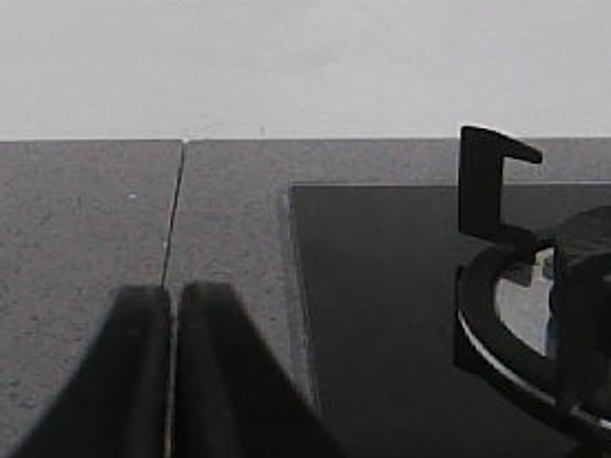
What is the distance between the camera and the spot at column 191, row 198? Answer in a sentence.
Answer: The distance from the camera to the spot at column 191, row 198 is 23.2 inches.
Find the distance between the spot at column 235, row 450 and the camera. Answer in a sentence.
Answer: The camera is separated from the spot at column 235, row 450 by 3.4 inches.
Depth of the spot at column 439, row 34 from the viewer? Answer in a sentence.
Answer: The distance between the lens and the spot at column 439, row 34 is 26.4 inches.
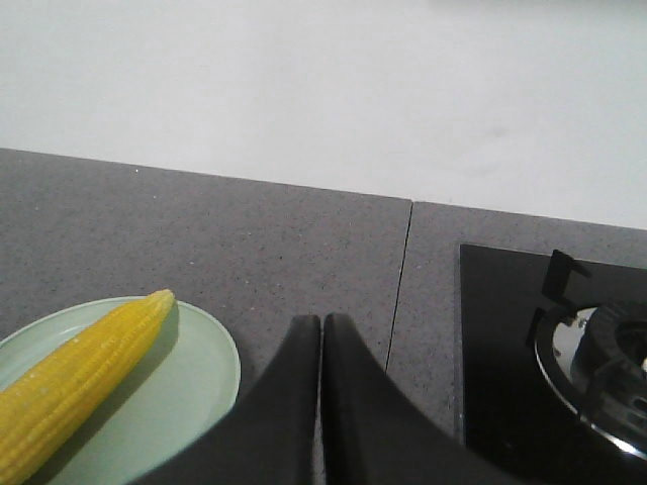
What is the distance between the camera and the spot at column 322, row 87? Answer in a sentence.
Answer: The distance from the camera to the spot at column 322, row 87 is 24.7 inches.
Find the distance between the black hob seen at column 546, row 334 and the camera. Answer in a sentence.
Answer: The camera is separated from the black hob seen at column 546, row 334 by 17.1 inches.
Depth of the spot at column 319, row 106 from the viewer? Answer in a sentence.
Answer: The distance between the lens and the spot at column 319, row 106 is 25.3 inches.
